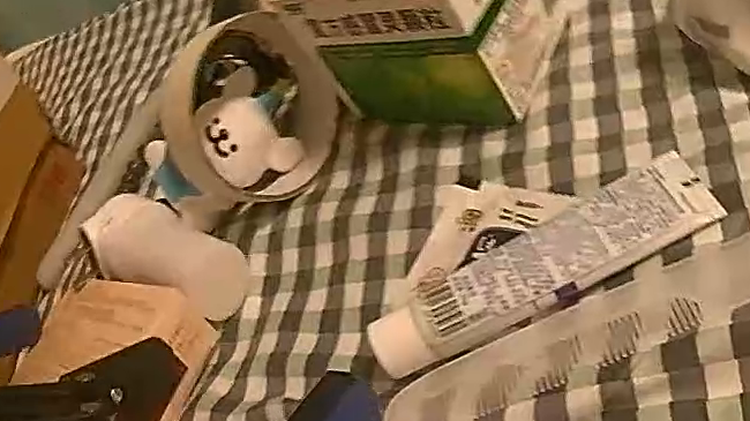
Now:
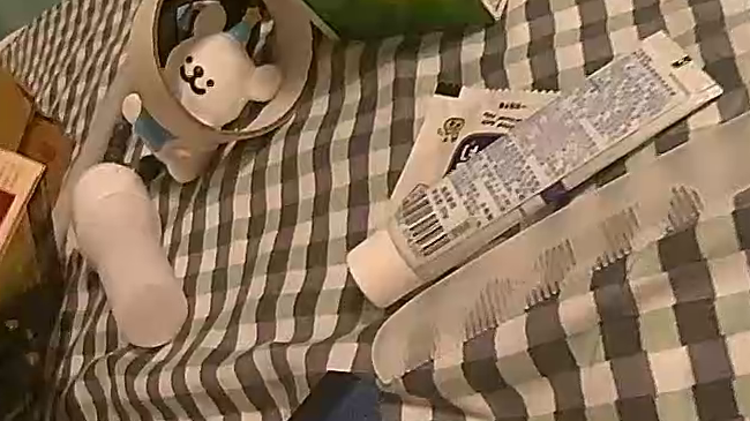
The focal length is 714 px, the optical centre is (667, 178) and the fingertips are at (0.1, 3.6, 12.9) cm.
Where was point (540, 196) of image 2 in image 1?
[554, 293]
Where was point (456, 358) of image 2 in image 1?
out of view
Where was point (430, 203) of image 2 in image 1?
[452, 289]
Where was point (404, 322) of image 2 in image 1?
[417, 394]
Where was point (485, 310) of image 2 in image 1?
[495, 392]
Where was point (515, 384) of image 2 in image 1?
out of view
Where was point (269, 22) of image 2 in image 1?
[294, 88]
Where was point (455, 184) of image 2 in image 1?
[475, 274]
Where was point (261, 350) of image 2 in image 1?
[272, 404]
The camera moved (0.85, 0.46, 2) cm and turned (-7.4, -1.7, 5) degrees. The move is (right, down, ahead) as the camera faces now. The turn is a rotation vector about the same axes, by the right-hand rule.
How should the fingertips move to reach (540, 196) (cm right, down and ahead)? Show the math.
Match in image 1: (554, 293)
Lens distortion: small
With the camera's turn undone = (554, 293) rotated by (7.4, 1.7, -5) degrees = (583, 208)
Parallax in x = 583 - 540 = 43 px
Pixels from centre = 583 - 667 = -84 px
Depth = (focal length × move right - pixels from centre × move ahead) / parallax = (714 × 0.85 - (-84) × 2) / 43 = (606.9 - (-168)) / 43 = 774.9 / 43 = 18.0 cm
Right of the camera = (x - centre x) × depth / focal length = (540 - 667) × 18.0 / 714 = -3.2 cm
Down from the camera = (y - centre y) × depth / focal length = (196 - 178) × 18.0 / 714 = 0.5 cm
From the fingertips = (right, down, depth) - fingertips = (-3.2, 0.5, 18.0) - (0.1, 3.6, 12.9) = (-3.3, -3.1, 5.1) cm
Between the fingers? no
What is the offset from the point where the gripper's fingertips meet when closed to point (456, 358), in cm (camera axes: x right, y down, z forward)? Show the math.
Match in image 1: out of view, so can't triangulate
Estimated depth ≈ 16.8 cm
Right of the camera ≈ -5.2 cm
Down from the camera ≈ 4.5 cm
From the fingertips = (right, down, depth) - fingertips = (-5.2, 4.5, 16.8) - (0.1, 3.6, 12.9) = (-5.3, 0.9, 3.9) cm
Between the fingers? no
